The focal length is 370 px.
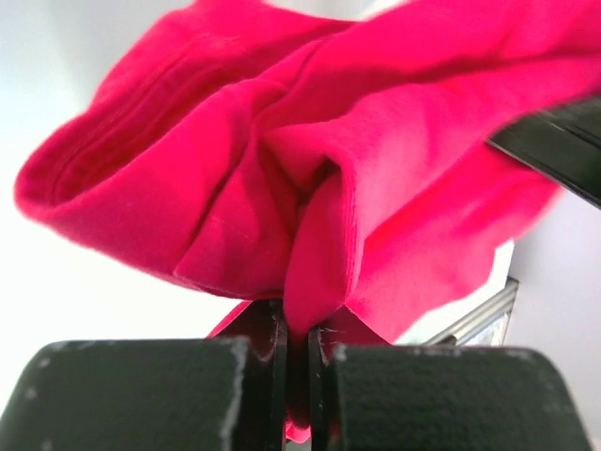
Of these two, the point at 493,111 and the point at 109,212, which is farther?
the point at 493,111

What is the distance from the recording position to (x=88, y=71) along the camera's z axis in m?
0.225

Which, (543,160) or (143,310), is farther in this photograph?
(143,310)

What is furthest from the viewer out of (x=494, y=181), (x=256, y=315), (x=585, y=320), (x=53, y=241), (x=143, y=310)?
(x=585, y=320)

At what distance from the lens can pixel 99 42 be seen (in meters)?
0.223

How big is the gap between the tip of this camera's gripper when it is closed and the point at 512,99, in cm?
13.2

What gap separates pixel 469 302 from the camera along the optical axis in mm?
655

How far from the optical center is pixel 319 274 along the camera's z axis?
3.93 inches

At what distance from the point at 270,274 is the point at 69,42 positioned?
8.09 inches

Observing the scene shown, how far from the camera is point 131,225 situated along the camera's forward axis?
0.389 ft

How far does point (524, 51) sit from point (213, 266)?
7.12 inches

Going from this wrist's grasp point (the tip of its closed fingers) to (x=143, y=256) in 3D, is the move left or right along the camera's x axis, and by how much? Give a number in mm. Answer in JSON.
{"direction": "left", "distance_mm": 50}

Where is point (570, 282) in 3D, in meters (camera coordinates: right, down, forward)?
(0.491, 0.099, 0.669)

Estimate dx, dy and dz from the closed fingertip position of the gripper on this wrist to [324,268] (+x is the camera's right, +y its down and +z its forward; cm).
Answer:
(0.7, -0.7, -4.9)

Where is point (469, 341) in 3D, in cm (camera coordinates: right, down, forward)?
(1.6, 1.1, 3.4)

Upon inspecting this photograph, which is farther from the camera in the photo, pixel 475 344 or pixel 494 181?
pixel 494 181

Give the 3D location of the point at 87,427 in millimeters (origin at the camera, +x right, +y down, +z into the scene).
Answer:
(-18, 16, 30)

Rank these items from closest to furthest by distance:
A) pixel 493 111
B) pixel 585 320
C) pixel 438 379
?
pixel 438 379, pixel 493 111, pixel 585 320

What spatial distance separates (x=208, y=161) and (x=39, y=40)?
0.166 meters

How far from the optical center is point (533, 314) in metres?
0.749

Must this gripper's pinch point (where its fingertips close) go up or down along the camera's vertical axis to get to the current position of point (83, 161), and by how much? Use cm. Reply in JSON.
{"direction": "up", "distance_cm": 4.3}

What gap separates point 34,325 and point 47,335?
0.013m

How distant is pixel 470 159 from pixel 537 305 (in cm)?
68.3

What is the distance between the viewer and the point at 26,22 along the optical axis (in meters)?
0.202

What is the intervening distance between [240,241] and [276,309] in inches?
1.11

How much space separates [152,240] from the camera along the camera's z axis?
11.9cm

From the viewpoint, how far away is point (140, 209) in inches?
4.68
